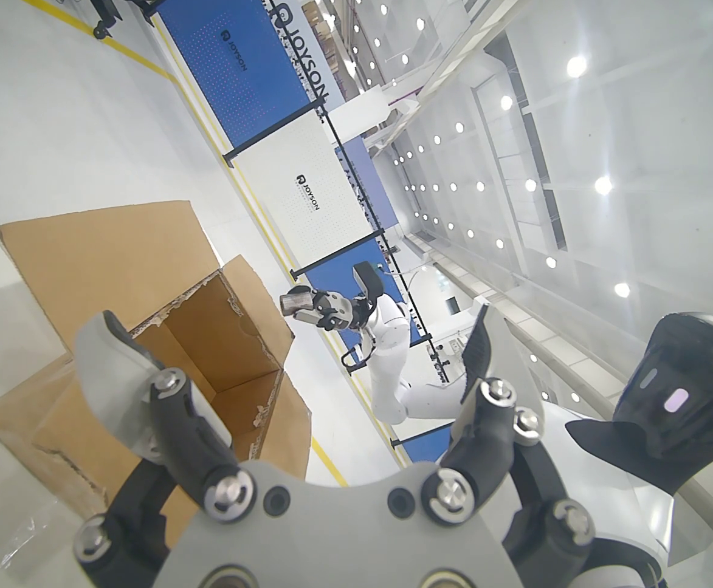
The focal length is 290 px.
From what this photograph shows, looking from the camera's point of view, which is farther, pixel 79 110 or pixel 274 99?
pixel 274 99

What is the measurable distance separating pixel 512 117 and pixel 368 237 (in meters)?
4.591

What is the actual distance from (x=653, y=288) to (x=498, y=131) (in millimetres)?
3968

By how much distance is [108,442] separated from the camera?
0.835ft

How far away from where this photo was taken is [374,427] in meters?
3.882

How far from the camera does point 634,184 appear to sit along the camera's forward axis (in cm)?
408.5

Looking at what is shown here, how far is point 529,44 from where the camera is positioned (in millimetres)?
4522

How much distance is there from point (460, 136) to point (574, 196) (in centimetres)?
314.2

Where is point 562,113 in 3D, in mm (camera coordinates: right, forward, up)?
(3290, 4597, 2872)

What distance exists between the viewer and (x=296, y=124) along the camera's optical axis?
2754 mm

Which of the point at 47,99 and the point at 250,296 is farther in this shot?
the point at 47,99

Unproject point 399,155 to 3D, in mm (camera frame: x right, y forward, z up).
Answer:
(1199, 8130, 3842)

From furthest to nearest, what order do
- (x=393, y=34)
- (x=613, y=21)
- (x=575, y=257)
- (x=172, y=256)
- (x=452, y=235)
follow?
(x=452, y=235) > (x=393, y=34) > (x=575, y=257) > (x=613, y=21) > (x=172, y=256)

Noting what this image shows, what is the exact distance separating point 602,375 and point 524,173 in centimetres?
409.0

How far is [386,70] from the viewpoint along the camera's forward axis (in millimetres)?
7541

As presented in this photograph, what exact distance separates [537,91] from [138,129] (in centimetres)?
585.6

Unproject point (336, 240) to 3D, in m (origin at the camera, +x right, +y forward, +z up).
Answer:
(-0.219, 3.172, 0.577)

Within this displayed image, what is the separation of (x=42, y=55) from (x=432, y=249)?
799.5cm

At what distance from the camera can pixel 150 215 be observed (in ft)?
1.109

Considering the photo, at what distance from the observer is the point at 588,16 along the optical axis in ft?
11.787

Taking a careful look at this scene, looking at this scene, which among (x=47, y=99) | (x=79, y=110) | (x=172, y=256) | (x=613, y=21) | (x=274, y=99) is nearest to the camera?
(x=172, y=256)

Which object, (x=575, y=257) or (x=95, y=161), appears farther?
(x=575, y=257)

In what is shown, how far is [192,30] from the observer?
2.433 metres
